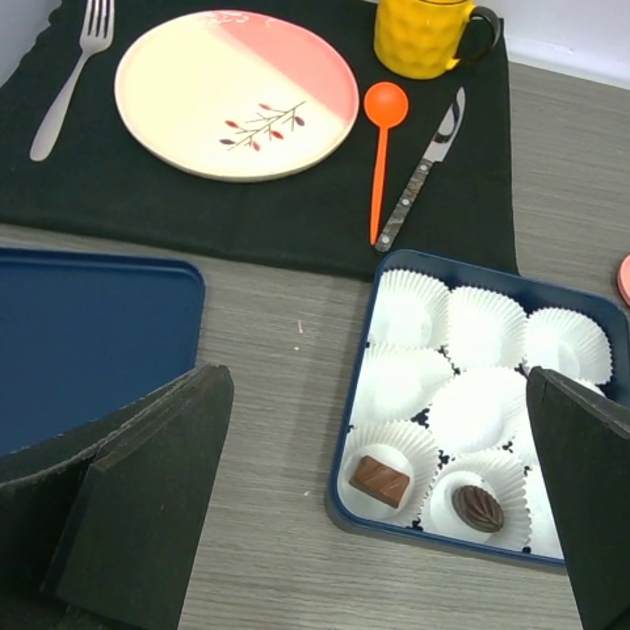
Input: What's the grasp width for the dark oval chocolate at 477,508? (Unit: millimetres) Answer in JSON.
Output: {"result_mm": 23}
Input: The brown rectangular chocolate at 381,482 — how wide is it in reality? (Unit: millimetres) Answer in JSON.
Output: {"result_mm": 21}
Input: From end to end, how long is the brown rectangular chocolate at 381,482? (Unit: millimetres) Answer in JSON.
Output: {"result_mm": 33}
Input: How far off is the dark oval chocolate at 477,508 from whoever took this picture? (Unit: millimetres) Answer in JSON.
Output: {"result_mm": 327}
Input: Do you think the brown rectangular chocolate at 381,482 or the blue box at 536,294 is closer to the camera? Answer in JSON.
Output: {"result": "brown rectangular chocolate"}
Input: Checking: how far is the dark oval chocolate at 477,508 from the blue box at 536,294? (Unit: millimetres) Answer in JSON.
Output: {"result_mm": 158}
